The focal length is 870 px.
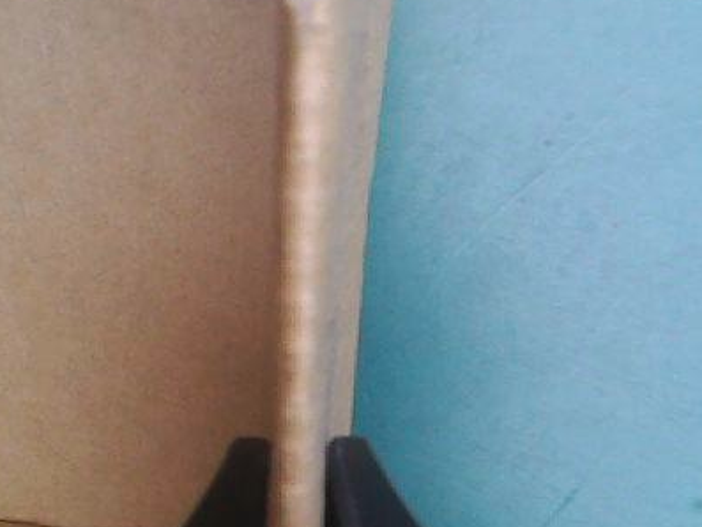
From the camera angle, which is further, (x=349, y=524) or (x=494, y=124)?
(x=494, y=124)

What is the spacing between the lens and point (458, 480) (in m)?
0.267

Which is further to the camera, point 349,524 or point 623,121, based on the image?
point 623,121

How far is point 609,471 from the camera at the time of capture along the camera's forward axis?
0.265m

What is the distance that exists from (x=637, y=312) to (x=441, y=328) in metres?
0.056

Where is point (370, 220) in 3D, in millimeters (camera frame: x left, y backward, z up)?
(-6, -263, 13)

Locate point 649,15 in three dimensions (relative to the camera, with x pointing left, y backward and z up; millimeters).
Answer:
(-84, -256, 70)

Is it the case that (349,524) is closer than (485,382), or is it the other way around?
(349,524)

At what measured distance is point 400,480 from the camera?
0.877 ft

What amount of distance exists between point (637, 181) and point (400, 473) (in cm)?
11.1

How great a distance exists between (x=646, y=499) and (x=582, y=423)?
29 mm

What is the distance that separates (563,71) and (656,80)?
0.026 meters

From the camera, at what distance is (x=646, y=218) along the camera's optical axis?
0.260 m

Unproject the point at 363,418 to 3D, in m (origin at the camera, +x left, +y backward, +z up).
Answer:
(-0.004, -0.267, -0.047)

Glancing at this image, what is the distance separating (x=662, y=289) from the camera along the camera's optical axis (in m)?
0.262

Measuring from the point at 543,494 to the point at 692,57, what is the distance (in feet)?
0.437

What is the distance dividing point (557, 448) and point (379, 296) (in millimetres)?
70

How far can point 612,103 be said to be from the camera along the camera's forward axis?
0.258 meters

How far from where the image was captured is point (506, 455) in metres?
0.266

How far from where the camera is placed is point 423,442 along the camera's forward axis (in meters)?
0.267

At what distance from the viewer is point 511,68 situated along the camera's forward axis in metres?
0.258
